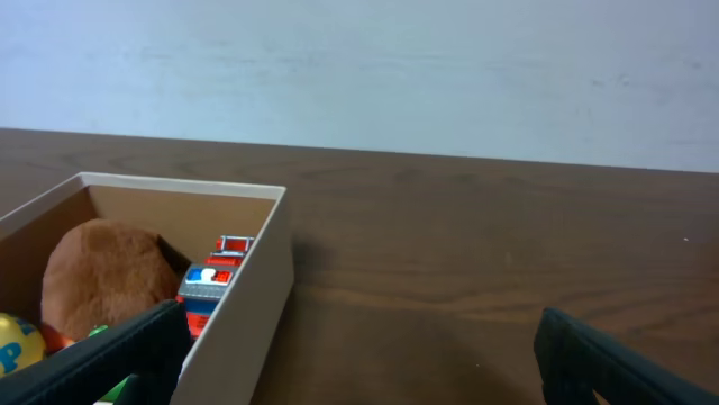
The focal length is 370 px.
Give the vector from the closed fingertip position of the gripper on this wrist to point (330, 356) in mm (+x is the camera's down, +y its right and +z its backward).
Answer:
(83, -19, -181)

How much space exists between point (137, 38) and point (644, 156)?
2.719ft

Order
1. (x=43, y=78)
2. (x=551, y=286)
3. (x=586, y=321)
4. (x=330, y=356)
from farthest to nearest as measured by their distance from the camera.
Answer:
(x=43, y=78) → (x=551, y=286) → (x=586, y=321) → (x=330, y=356)

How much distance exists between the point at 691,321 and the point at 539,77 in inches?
14.24

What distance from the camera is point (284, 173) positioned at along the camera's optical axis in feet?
1.743

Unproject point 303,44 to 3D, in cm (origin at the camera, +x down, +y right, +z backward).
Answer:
(-23.7, -7.9, -55.1)

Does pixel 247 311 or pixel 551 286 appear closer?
pixel 247 311

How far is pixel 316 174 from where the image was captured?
53.1 cm

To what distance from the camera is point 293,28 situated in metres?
0.541

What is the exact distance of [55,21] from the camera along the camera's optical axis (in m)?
0.580

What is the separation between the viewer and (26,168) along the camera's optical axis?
526 millimetres

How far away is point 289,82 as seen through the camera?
58.4cm

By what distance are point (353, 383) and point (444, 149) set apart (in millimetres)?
437

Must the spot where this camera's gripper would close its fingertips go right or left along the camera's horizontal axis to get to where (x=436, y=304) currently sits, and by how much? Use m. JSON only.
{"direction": "right", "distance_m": 0.072}

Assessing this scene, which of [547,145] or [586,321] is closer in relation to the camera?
[586,321]

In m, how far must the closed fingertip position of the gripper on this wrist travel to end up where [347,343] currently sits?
0.207

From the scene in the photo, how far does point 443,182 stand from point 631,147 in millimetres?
319

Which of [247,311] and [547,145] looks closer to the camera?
[247,311]

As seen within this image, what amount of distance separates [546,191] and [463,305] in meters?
0.275

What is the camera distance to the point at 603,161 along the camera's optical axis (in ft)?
1.921

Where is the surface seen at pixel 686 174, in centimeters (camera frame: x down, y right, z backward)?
(-4.1, 52.3, -57.0)

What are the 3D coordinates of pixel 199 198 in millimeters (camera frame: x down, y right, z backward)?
(-2, -131, -305)

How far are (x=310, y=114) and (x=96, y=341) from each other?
0.565m

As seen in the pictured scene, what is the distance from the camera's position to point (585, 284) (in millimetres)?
351

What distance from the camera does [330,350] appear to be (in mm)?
281

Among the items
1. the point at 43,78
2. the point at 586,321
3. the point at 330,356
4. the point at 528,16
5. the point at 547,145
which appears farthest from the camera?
the point at 43,78

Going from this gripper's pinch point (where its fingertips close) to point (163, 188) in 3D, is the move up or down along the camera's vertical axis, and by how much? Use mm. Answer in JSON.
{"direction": "up", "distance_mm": 45}
